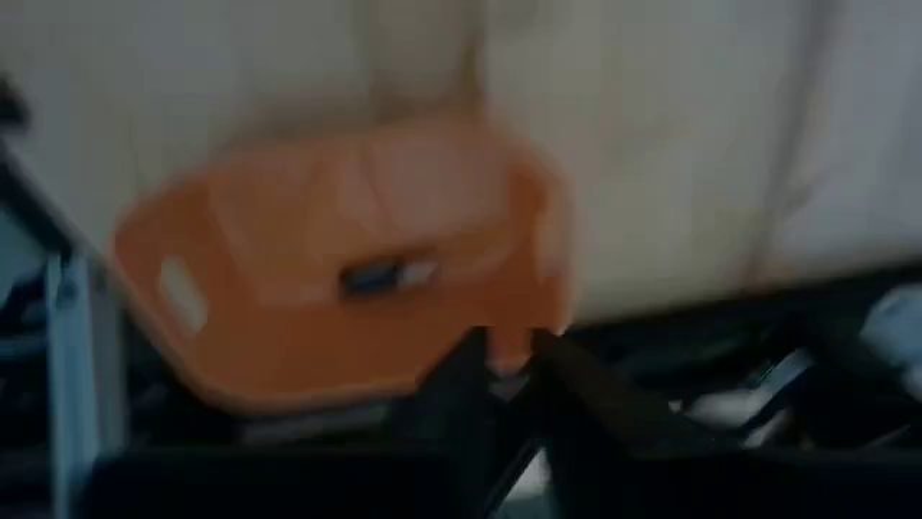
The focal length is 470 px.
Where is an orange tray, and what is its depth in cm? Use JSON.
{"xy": [332, 274], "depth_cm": 23.2}
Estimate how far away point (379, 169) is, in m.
0.207
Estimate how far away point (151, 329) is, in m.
0.178
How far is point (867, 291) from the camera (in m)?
0.238
